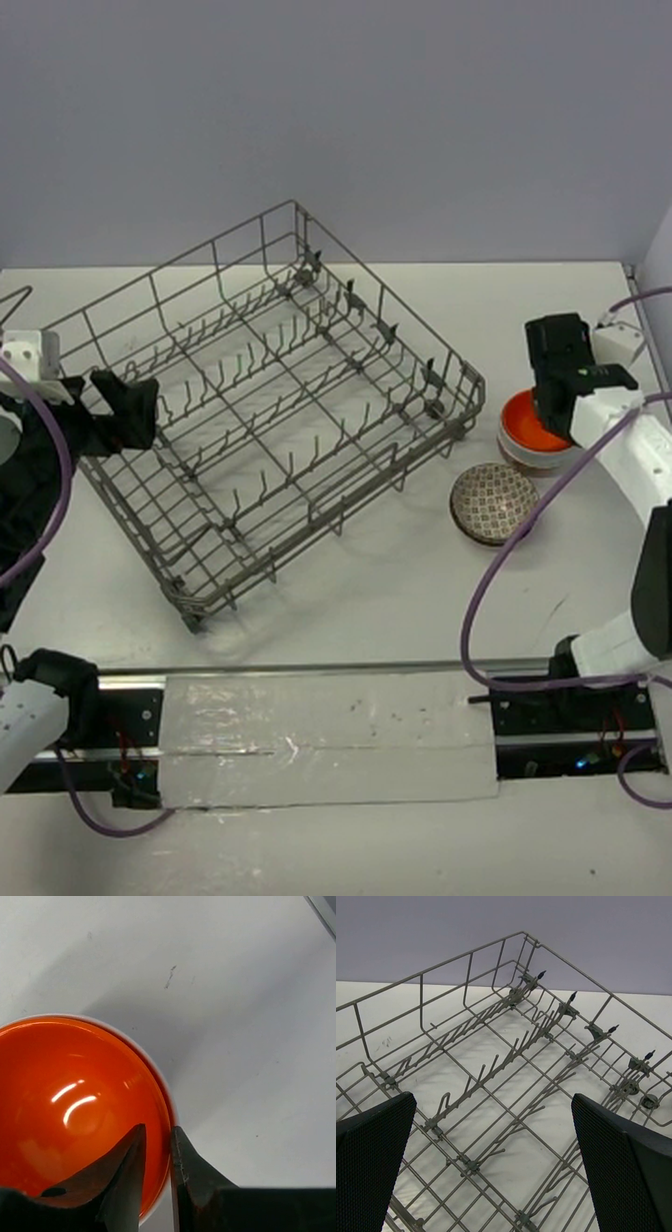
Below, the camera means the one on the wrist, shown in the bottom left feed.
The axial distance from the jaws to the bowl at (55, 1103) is 3.3 cm.
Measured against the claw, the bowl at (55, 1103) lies left.
